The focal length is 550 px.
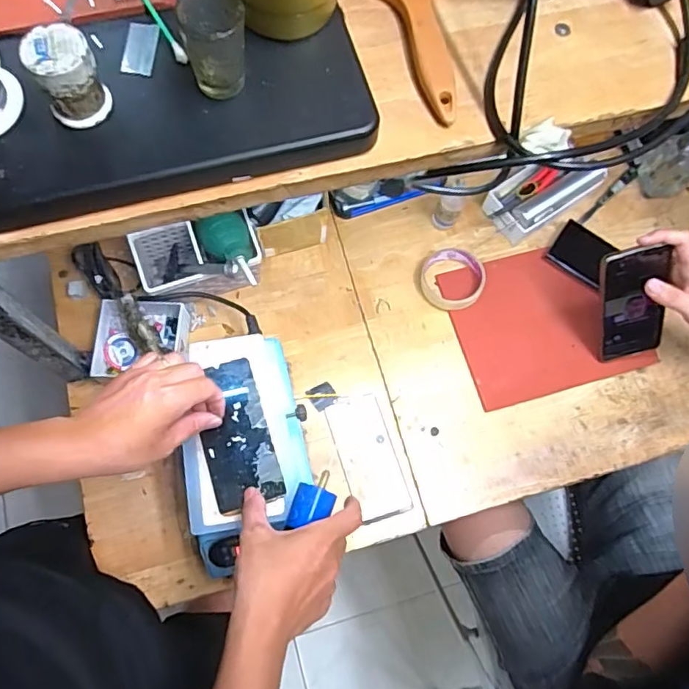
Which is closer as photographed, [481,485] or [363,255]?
[481,485]

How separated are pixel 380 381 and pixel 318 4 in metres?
0.466

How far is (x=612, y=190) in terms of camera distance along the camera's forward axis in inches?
31.74

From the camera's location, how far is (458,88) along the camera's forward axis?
376mm

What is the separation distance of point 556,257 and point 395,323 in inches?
9.48

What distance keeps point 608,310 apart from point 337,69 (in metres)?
0.474

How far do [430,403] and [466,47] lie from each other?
434mm

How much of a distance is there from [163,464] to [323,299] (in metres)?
0.302

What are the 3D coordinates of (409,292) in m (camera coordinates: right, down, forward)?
(0.090, -0.072, 0.761)

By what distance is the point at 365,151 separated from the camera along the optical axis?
1.174 ft

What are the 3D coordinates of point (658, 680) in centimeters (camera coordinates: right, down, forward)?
(32.5, 34.8, 56.3)

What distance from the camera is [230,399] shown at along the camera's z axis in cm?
56.3

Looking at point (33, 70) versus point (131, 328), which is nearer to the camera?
point (33, 70)

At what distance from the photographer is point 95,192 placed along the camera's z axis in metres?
0.320

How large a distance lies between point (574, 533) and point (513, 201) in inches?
23.18

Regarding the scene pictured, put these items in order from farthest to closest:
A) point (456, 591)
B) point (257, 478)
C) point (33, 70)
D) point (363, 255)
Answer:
1. point (456, 591)
2. point (363, 255)
3. point (257, 478)
4. point (33, 70)

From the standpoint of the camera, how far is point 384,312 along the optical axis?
0.751 meters

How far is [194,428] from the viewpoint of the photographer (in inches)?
20.10

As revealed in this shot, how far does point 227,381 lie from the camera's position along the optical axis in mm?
574

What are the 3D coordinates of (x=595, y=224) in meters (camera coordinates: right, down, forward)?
(0.364, -0.174, 0.808)

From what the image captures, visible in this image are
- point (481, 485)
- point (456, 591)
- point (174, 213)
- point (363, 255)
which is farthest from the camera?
point (456, 591)

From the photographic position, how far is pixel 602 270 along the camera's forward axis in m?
0.638

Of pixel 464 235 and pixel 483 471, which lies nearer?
pixel 483 471
